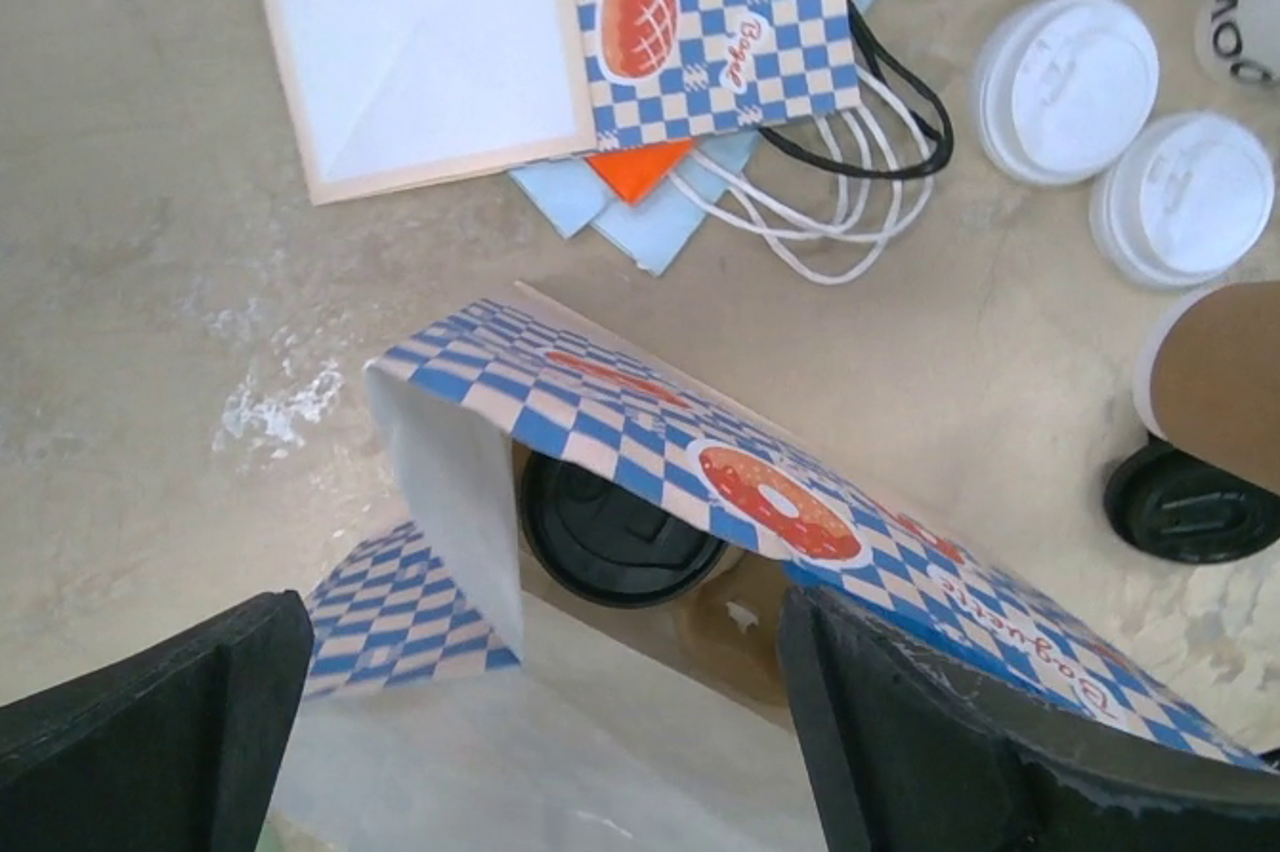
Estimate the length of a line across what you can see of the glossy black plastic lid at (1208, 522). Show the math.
True size ≈ 8.6 cm
Edges: (1112, 477), (1264, 549)
Size in the image = √((1264 - 1112)² + (549 - 477)²) = 168 px
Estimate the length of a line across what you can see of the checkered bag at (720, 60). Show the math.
True size ≈ 12.8 cm
Edges: (587, 76), (851, 46)
Size in the image = √((851 - 587)² + (76 - 46)²) = 266 px
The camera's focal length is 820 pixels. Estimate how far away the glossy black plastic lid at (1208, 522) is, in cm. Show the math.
Distance = focal length · true size / size in the image = 820 · 8.6 / 168 = 42.0 cm
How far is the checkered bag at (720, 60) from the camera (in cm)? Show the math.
Distance = focal length · true size / size in the image = 820 · 12.8 / 266 = 39.5 cm
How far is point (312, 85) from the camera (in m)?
0.405
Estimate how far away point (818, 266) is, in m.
0.439
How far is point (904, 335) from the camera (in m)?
0.447
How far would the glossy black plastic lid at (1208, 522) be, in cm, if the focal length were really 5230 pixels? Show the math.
Distance = focal length · true size / size in the image = 5230 · 8.6 / 168 = 267.7 cm
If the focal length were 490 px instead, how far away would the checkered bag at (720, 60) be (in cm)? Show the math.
Distance = focal length · true size / size in the image = 490 · 12.8 / 266 = 23.6 cm
